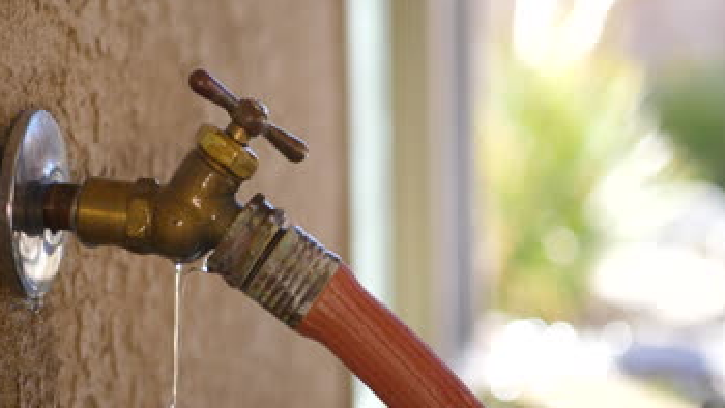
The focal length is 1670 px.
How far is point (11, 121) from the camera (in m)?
0.576
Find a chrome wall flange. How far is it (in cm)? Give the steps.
Position in the image: (25, 199)
Edges: (30, 297), (32, 110)
Span in pixels = sqrt((32 - 30)^2 + (297 - 110)^2) = 187 px
Physical span: about 6.4 cm
Depth = focal length * physical span / span in pixels = 1670 * 6.4 / 187 = 57.2 cm
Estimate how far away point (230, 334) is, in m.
0.799
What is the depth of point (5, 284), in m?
0.574
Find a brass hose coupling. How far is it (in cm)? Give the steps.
Position in the image: (274, 261)
Edges: (230, 226), (315, 297)
Span in pixels = sqrt((315 - 230)^2 + (297 - 226)^2) = 111 px
Physical span: about 3.6 cm
Depth = focal length * physical span / span in pixels = 1670 * 3.6 / 111 = 54.2 cm
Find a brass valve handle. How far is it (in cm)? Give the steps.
Position in the image: (247, 114)
Edges: (191, 73), (305, 156)
Span in pixels = sqrt((305 - 191)^2 + (156 - 73)^2) = 141 px
Physical span: about 4.7 cm
Depth = focal length * physical span / span in pixels = 1670 * 4.7 / 141 = 55.7 cm
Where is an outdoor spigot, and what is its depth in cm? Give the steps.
Position in the image: (175, 201)
Edges: (30, 232), (293, 135)
Span in pixels = sqrt((293 - 30)^2 + (232 - 135)^2) = 280 px
Physical span: about 9.4 cm
Depth = focal length * physical span / span in pixels = 1670 * 9.4 / 280 = 56.1 cm
